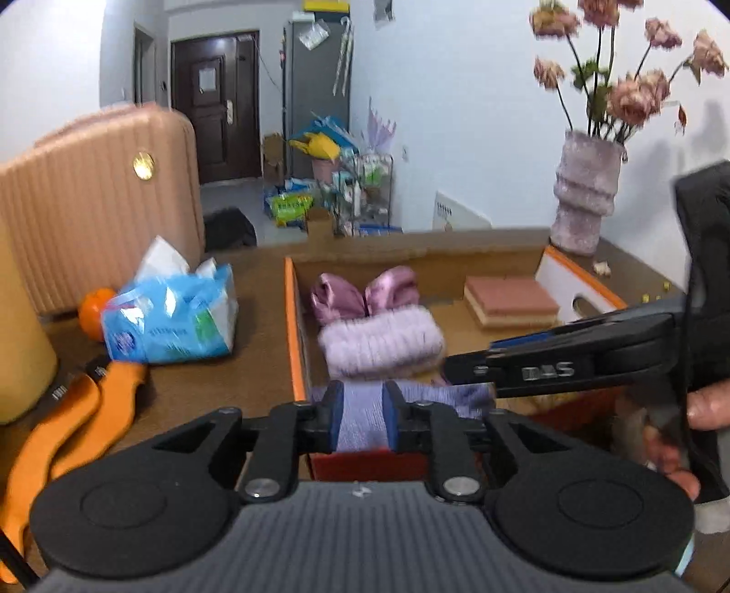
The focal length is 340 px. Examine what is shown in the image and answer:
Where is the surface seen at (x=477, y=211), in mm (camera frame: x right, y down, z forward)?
(447, -365, 1254)

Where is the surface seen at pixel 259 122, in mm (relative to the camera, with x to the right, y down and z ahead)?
(-1346, -2365, 3843)

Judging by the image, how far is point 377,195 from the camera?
2.041 meters

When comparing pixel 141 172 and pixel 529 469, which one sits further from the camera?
pixel 141 172

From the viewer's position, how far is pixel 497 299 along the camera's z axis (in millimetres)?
353

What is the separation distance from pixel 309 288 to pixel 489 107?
112.2 cm

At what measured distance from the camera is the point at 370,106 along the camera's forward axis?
2.126 m

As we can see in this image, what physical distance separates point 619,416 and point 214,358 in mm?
368

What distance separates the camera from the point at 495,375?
15.5 centimetres

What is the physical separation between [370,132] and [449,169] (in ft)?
3.483

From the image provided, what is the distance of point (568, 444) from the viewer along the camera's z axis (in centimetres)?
6.9

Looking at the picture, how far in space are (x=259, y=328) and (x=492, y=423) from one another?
303 millimetres

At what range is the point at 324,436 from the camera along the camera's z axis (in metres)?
0.091

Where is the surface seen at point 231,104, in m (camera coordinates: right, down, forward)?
(-1.698, -2.564, 3.600)

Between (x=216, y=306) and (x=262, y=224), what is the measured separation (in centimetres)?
264.1

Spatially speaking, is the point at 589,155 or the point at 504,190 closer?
the point at 589,155

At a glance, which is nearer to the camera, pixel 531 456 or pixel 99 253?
pixel 531 456

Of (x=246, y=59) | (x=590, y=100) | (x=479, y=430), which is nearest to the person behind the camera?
(x=479, y=430)

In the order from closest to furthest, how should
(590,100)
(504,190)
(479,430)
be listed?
(479,430), (590,100), (504,190)

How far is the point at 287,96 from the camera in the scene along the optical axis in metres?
2.397

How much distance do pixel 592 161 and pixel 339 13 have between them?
2805mm

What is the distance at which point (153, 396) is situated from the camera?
0.845 ft

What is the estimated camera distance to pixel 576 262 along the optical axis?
21.37 inches
